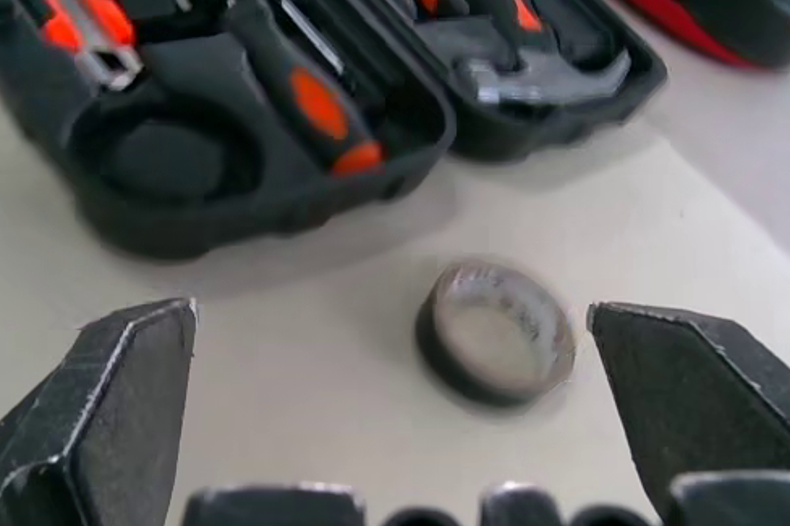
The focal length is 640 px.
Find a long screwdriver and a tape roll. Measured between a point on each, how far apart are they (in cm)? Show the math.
Long screwdriver: at (306, 94), depth ≈ 22.3 cm
Tape roll: at (494, 332), depth ≈ 20.4 cm
Gap across the image ≈ 10.2 cm
Depth gap = 22.3 - 20.4 = 1.9 cm
Total distance = √(gap across the image² + depth gap²) = √(10.2² + 1.9²) = 10.4 cm
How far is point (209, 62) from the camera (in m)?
0.22
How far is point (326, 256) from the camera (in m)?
0.21
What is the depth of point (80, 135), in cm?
19.3
